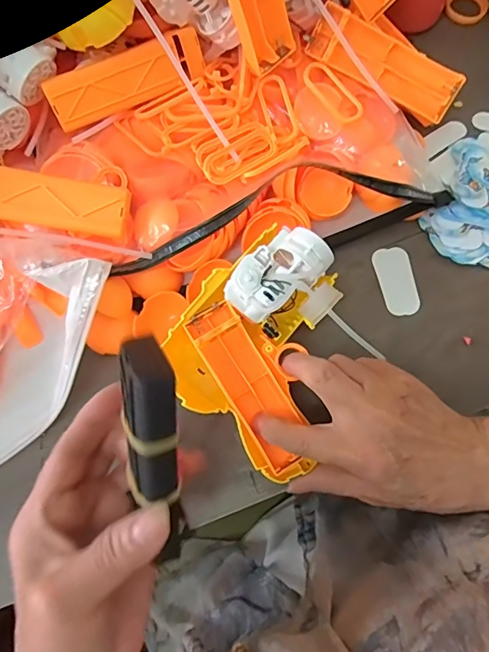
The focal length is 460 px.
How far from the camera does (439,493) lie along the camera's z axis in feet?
0.820

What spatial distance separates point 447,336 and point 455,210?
95 millimetres

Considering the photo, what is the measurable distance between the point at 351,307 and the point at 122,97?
218 mm

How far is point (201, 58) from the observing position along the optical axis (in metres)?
0.322

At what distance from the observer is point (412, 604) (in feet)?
0.700

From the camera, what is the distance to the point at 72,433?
0.742 ft

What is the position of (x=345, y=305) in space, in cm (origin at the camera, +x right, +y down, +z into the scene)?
(7.2, -1.5, 32.7)

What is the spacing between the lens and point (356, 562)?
0.930ft

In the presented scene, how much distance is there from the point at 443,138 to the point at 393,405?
23.4 cm

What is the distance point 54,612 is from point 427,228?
0.325 meters

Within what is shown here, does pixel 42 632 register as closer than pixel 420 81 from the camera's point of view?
Yes

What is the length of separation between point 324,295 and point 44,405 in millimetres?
205

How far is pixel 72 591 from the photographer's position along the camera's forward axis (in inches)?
7.17

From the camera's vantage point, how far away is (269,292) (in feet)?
0.964

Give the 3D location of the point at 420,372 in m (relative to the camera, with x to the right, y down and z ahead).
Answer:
(0.122, 0.032, 0.315)

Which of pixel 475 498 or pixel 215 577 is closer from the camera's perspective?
pixel 475 498

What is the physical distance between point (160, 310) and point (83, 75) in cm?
16.2

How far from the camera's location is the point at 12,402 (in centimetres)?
31.9

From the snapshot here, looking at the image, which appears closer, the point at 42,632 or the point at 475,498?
the point at 42,632

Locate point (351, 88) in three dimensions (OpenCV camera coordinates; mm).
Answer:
(77, -172, 330)

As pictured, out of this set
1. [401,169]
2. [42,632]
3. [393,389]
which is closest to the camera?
[42,632]

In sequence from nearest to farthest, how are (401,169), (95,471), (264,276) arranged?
(95,471), (264,276), (401,169)

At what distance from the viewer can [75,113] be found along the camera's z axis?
0.312 metres
